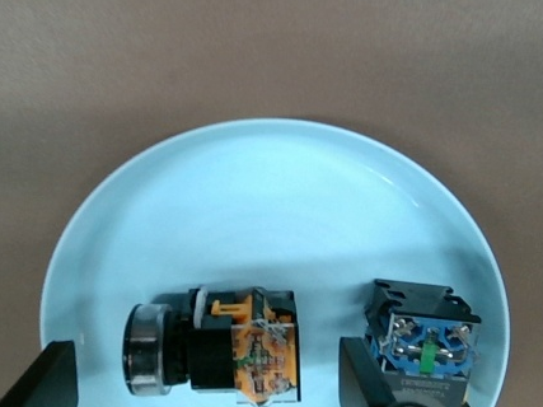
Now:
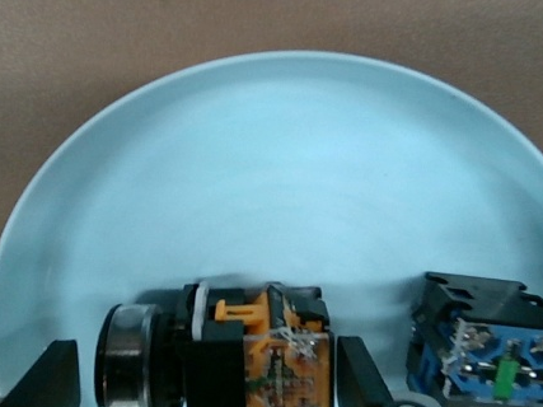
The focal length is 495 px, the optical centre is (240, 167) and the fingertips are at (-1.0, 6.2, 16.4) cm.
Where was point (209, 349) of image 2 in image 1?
[206, 336]
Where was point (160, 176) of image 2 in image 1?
[172, 205]
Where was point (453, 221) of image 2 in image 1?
[394, 240]
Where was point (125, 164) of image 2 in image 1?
[145, 197]
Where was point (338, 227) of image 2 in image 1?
[307, 244]
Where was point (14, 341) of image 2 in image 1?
[60, 327]
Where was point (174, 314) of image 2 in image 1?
[181, 311]
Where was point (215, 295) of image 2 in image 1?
[212, 296]
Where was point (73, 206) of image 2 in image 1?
[105, 228]
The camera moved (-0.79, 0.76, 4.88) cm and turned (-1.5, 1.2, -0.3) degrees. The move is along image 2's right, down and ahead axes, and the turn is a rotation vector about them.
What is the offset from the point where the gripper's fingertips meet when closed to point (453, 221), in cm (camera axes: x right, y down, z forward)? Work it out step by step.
In image 1: (394, 240)
Lens distortion: small
With the camera's turn undone = (394, 240) rotated by (1.5, -1.2, 0.3) degrees = (382, 227)
Shift in x = 382 - 453 = -71 px
Pixels from centre = 382 - 240 = 142 px
Depth = (focal length * move right - pixels from centre * move ahead) / shift = (495 * (-0.79) - 142 * 4.88) / (-71) = (-391.05 - 692.96) / (-71) = -1084.01 / (-71) = 15.3 cm
Right of the camera = (x - centre x) * depth / focal length = (453 - 240) * 15.3 / 495 = 6.6 cm
Down from the camera = (y - centre y) * depth / focal length = (221 - 167) * 15.3 / 495 = 1.7 cm
From the fingertips = (right, down, depth) - fingertips = (6.6, 1.7, 15.3) - (-1.0, 6.2, 16.4) = (7.6, -4.5, -1.1) cm
Between the fingers? no
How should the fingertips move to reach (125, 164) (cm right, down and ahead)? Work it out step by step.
In image 1: (145, 197)
Lens distortion: small
With the camera's turn undone = (145, 197) rotated by (1.5, -1.2, 0.3) degrees = (134, 184)
Shift in y = 184 - 164 = 20 px
Pixels from centre = 184 - 167 = 17 px
Depth = (focal length * move down - pixels from centre * move ahead) / shift = (495 * 0.76 - 17 * 4.88) / 20 = (376.2 - 82.96) / 20 = 293.24 / 20 = 14.7 cm
Right of the camera = (x - centre x) * depth / focal length = (125 - 240) * 14.7 / 495 = -3.4 cm
Down from the camera = (y - centre y) * depth / focal length = (164 - 167) * 14.7 / 495 = -0.1 cm
From the fingertips = (right, down, depth) - fingertips = (-3.4, -0.1, 14.7) - (-1.0, 6.2, 16.4) = (-2.4, -6.3, -1.7) cm
Between the fingers? no
